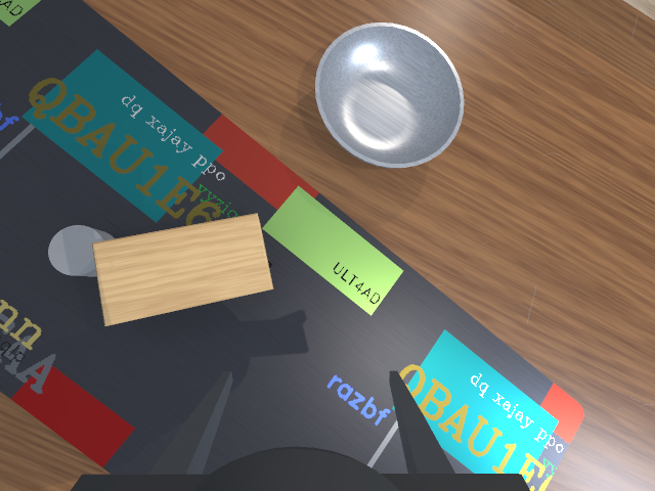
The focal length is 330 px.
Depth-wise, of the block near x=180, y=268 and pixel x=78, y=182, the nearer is the block near x=180, y=268.
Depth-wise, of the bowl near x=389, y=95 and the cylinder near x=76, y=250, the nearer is the cylinder.
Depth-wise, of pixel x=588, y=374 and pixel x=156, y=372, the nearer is pixel x=156, y=372.
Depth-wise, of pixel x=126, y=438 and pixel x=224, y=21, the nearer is pixel x=126, y=438.
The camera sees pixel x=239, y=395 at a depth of 229 mm.
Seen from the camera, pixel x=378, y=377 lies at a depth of 244 mm.
